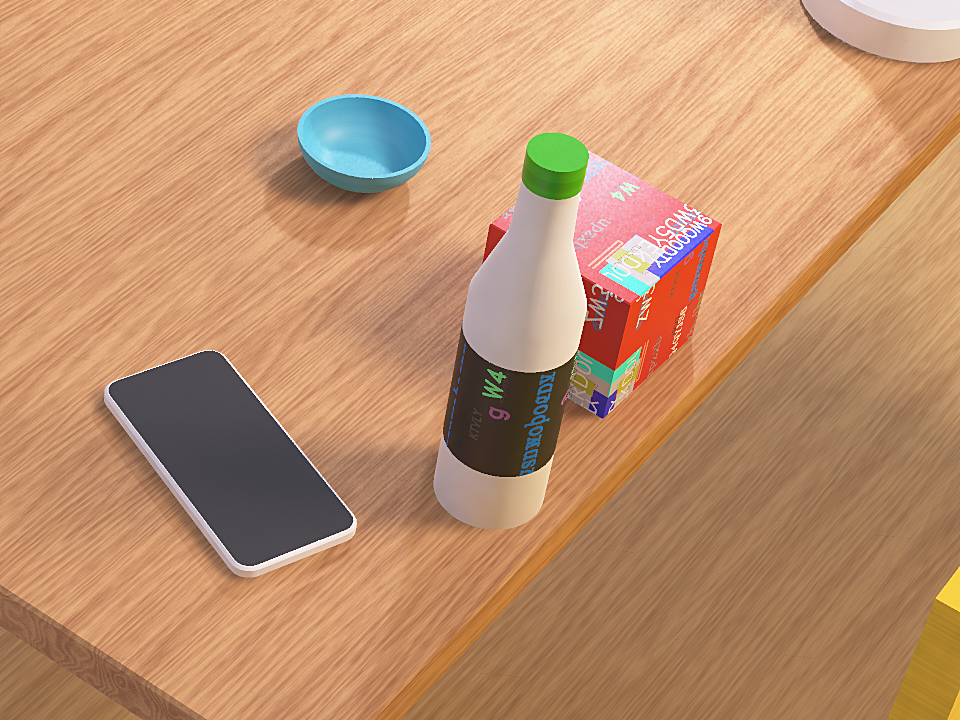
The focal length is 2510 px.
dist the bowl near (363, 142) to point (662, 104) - 0.7 feet
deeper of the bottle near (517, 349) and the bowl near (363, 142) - the bowl
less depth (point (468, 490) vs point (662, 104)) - point (468, 490)
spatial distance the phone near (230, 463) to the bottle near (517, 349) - 0.6 feet
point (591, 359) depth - 4.5 feet
